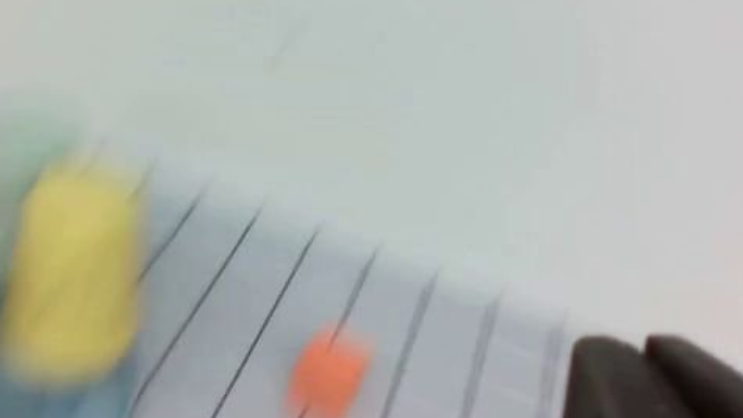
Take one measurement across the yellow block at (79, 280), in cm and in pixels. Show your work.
Real size ≈ 5.8 cm
Endpoints: (13, 266), (136, 292)
Size in the image = √((136 - 13)² + (292 - 266)²) = 126 px
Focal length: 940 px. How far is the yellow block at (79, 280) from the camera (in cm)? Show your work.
Depth = focal length · real size / size in the image = 940 · 5.8 / 126 = 43.3 cm
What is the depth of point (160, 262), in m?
0.611
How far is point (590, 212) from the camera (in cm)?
58.8
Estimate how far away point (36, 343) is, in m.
0.429
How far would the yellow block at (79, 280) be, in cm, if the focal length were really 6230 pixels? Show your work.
Depth = focal length · real size / size in the image = 6230 · 5.8 / 126 = 286.8 cm
